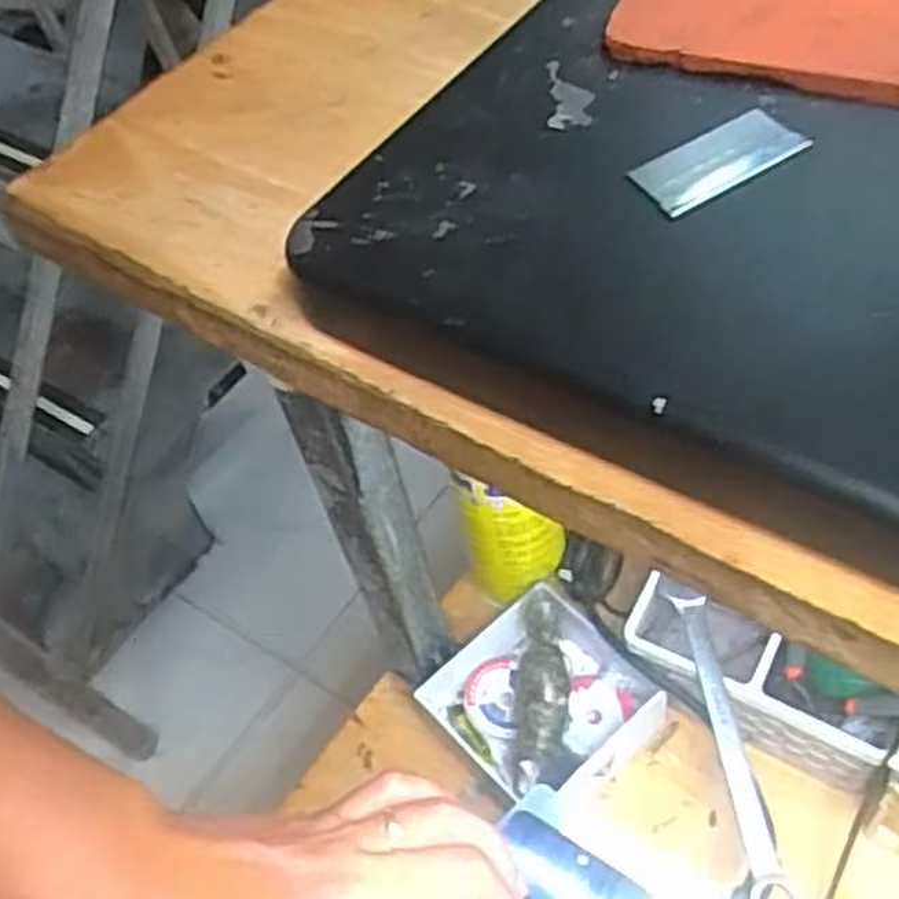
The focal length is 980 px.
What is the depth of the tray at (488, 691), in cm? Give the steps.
Endpoints: (468, 757), (600, 633)
Real span ≈ 10.4 cm
Span in pixels = √((600 - 468)² + (757 - 633)²) = 181 px
Depth = focal length · real span / span in pixels = 980 · 10.4 / 181 = 56.3 cm
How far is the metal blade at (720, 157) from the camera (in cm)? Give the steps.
Endpoints: (649, 197), (789, 128)
Real span ≈ 3.5 cm
Span in pixels = √((789 - 649)² + (197 - 128)²) = 156 px
Depth = focal length · real span / span in pixels = 980 · 3.5 / 156 = 22.0 cm
